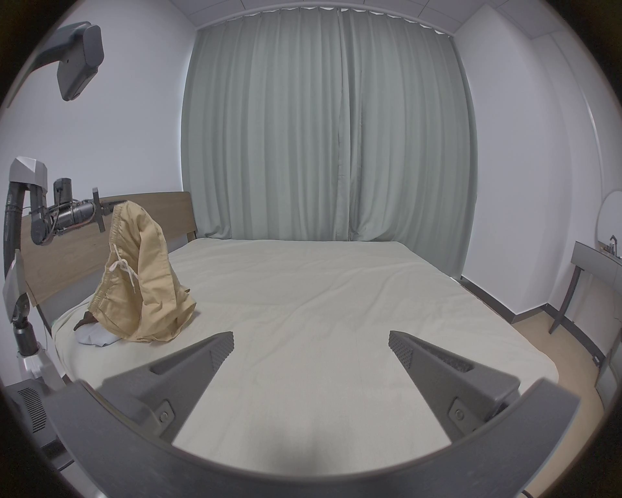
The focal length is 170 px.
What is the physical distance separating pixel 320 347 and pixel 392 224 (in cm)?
128.7

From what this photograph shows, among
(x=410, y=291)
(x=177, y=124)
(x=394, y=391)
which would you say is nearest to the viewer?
(x=394, y=391)

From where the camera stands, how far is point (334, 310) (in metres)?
0.552

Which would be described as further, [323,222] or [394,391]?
[323,222]

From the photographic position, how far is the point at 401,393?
0.259 meters

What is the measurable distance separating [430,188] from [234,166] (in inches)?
68.89

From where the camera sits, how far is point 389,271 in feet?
2.798

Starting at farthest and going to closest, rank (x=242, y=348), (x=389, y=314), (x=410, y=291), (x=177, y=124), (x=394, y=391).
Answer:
(x=177, y=124) → (x=410, y=291) → (x=389, y=314) → (x=242, y=348) → (x=394, y=391)

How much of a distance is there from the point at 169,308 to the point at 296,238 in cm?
121.0

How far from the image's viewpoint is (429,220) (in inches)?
52.18

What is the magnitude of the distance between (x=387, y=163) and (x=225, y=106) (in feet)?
4.965

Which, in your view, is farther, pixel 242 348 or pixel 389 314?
pixel 389 314

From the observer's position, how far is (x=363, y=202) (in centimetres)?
136.5

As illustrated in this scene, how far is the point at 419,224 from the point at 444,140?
822 millimetres

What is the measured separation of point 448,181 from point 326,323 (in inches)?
63.78

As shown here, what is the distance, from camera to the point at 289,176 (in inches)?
52.83

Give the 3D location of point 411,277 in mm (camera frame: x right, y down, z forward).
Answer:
(524, 143, 784)

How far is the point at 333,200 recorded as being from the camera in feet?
4.570

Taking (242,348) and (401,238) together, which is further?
(401,238)

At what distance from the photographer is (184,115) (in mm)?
1095

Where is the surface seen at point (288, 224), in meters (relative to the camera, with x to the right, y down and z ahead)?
(-0.197, -0.222, 1.475)

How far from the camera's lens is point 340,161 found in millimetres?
1245

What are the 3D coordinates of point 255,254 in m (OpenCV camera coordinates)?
(-0.377, 0.032, 1.116)
